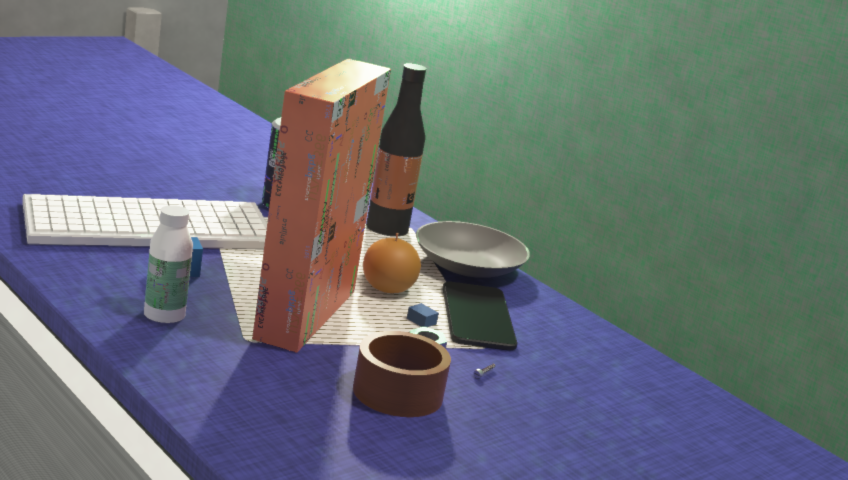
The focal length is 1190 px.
Quick one: depth of the bowl at 471,248? Answer in a sentence. The distance from the camera to the bowl at 471,248 is 1.62 m.
what depth is the keyboard at 138,221 at
Answer in a sentence. The distance from the camera to the keyboard at 138,221 is 1.48 m.
What depth does the camera see the bottle at 399,159 at? Answer in a sentence. Seen from the camera, the bottle at 399,159 lies at a depth of 1.59 m.
depth of point 671,175
Answer in a sentence. Relative to the camera, point 671,175 sits at a depth of 1.69 m.
Looking at this photo, what's the depth of point 367,69? Answer in a sentence. The camera depth at point 367,69 is 1.31 m.
How far does the camera sit from point 421,401? Answer in a sentence. Relative to the camera, point 421,401 sits at a depth of 1.18 m.
If you measured from the camera, would point 428,390 or point 197,216 be closer? Answer in a sentence. Between point 197,216 and point 428,390, the nearer to the camera turns out to be point 428,390.
